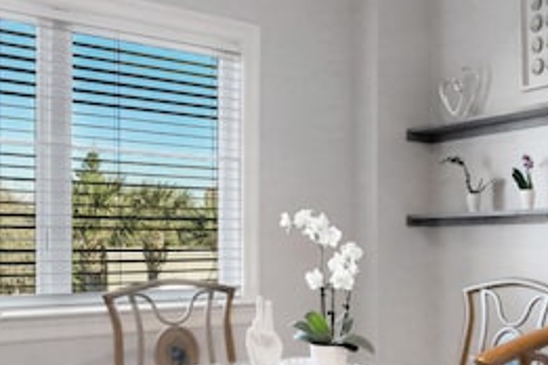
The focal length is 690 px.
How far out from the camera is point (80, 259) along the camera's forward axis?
113 inches

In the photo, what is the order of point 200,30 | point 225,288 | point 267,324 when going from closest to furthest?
point 267,324
point 225,288
point 200,30

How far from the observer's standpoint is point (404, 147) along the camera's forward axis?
3.50 meters

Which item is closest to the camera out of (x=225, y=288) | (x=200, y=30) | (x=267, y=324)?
(x=267, y=324)

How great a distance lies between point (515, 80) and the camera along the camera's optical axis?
10.3ft

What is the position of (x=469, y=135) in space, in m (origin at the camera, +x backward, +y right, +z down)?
(-3.36, 0.97, -0.23)

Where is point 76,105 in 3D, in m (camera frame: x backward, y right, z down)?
(-2.93, -0.78, -0.30)

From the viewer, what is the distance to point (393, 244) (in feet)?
11.2

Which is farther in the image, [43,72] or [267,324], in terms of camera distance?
[43,72]

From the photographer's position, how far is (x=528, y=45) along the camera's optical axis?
3.09 m

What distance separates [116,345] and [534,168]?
191cm

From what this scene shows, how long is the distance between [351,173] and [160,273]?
109cm

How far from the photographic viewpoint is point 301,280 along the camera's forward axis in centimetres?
333

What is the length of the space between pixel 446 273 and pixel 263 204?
1.03 m

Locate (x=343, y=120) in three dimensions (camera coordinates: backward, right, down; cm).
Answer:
(-352, 36, -31)

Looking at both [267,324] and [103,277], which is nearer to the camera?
[267,324]

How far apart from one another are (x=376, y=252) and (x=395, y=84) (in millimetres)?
859

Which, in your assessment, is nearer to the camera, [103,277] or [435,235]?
[103,277]

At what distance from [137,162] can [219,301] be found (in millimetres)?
689

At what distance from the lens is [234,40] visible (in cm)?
328

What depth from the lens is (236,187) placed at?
326cm

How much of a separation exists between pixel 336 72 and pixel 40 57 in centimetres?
139

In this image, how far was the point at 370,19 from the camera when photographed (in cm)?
350
